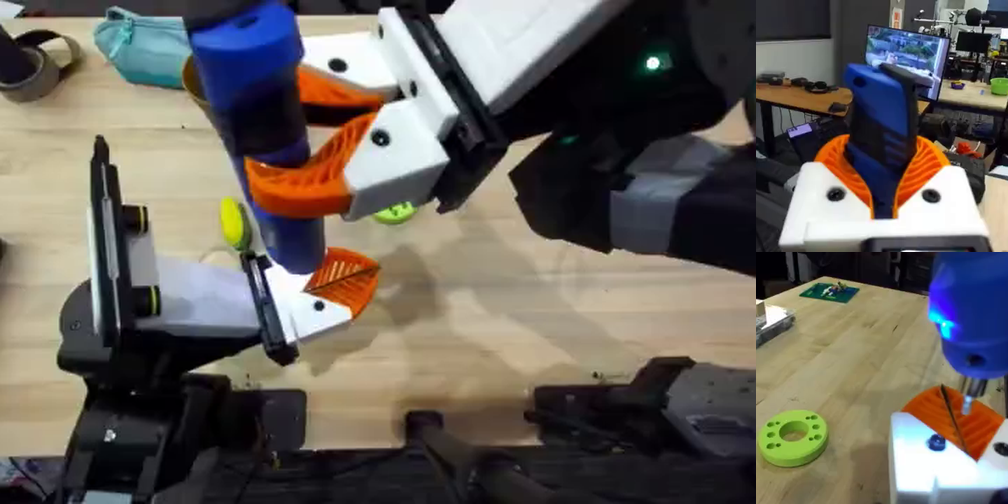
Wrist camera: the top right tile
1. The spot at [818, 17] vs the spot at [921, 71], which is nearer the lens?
spot at [921, 71]
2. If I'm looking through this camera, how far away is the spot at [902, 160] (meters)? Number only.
0.16
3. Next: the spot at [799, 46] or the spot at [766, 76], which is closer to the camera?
spot at [766, 76]
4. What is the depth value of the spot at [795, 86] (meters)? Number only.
2.21
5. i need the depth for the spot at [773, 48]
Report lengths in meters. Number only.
2.64
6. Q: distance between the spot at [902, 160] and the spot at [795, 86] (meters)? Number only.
2.22
